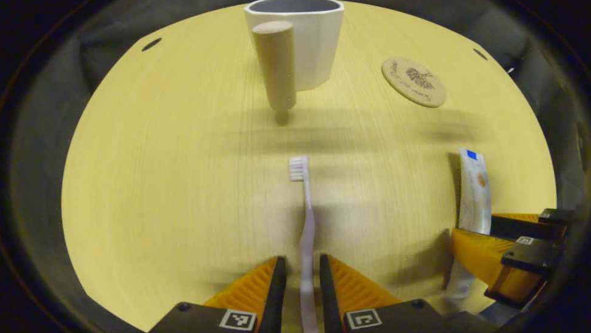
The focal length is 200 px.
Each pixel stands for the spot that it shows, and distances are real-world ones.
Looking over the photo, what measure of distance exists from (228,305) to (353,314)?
6.4cm

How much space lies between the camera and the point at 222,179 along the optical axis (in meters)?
0.160

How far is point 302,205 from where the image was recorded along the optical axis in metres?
0.152

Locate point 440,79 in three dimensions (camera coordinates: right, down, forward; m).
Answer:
(0.213, -0.152, 0.199)

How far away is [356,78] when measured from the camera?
0.193m

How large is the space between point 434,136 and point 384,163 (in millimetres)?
80

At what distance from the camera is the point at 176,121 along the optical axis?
185mm

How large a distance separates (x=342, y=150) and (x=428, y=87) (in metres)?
0.169

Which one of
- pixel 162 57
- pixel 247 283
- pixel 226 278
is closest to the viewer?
pixel 247 283

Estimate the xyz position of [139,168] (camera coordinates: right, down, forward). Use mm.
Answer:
(-178, -1, 168)

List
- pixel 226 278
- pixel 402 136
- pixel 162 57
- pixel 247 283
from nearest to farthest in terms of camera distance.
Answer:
pixel 247 283 < pixel 226 278 < pixel 402 136 < pixel 162 57

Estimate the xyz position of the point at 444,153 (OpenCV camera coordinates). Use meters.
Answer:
(0.159, -0.020, 0.162)

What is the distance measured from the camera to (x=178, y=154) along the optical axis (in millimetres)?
171

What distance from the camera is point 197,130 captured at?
0.179 meters

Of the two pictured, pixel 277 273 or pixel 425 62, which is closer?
pixel 277 273

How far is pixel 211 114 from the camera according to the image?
0.607ft

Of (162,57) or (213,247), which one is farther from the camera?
(162,57)

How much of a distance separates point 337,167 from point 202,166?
4.80 inches

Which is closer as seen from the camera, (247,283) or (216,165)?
(247,283)

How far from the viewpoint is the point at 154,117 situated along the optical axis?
191mm

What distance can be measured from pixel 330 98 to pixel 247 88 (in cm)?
9.2

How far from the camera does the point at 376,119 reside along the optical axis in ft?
0.574

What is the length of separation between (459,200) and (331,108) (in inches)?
6.82
